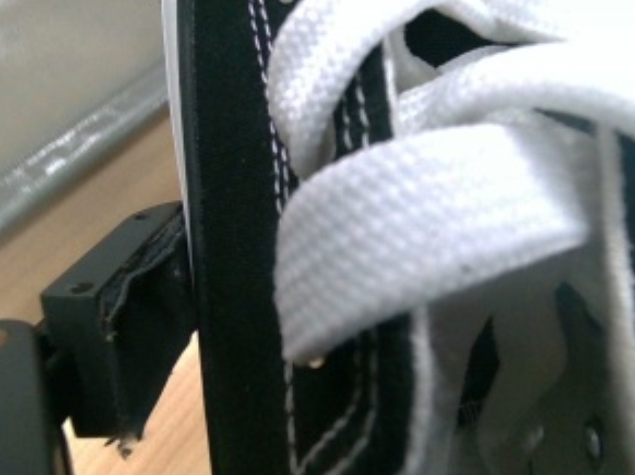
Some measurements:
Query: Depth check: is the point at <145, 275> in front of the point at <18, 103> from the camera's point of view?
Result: yes
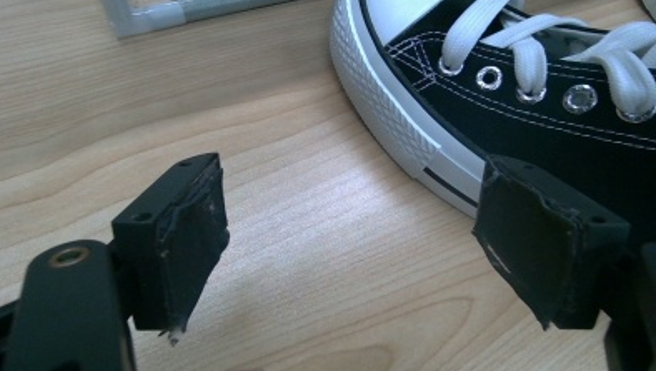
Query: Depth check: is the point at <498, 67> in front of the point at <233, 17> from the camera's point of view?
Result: yes
